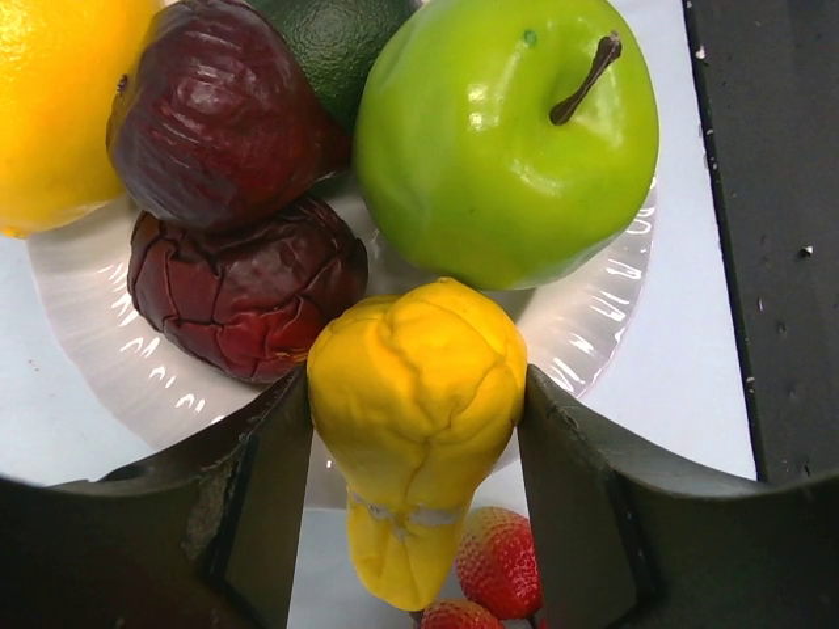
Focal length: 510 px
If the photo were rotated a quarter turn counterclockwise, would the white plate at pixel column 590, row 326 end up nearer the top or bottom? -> top
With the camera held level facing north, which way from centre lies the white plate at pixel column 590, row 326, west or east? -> east
